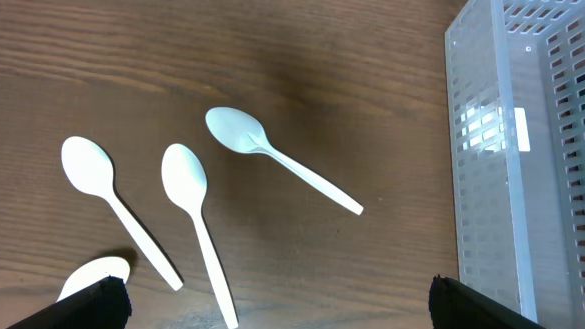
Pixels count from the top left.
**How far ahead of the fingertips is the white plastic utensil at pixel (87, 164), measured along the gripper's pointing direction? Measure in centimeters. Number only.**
19.3

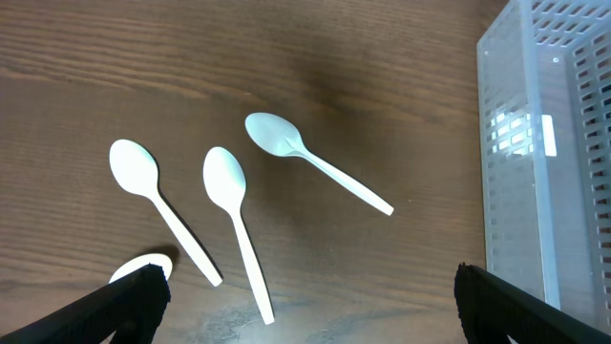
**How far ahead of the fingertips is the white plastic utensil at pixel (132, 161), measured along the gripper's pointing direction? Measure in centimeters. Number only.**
19.6

